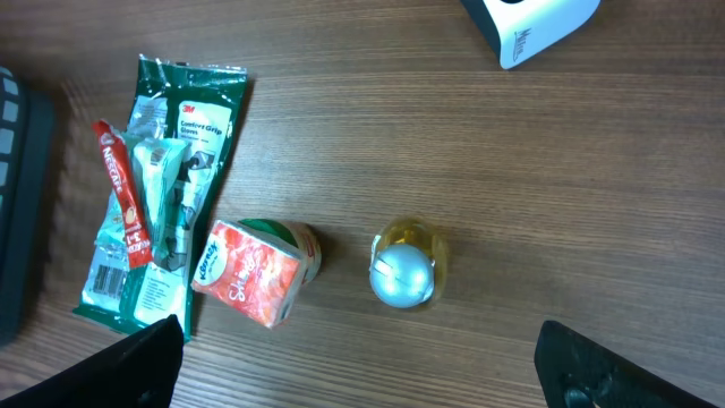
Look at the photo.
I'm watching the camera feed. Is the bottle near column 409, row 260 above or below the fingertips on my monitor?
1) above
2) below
1)

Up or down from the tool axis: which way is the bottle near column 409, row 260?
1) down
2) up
1)

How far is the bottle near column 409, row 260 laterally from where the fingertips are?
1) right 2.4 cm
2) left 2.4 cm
1)

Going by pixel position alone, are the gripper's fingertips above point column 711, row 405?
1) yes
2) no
1)

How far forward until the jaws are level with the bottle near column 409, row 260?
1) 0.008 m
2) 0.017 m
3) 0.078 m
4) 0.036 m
3)

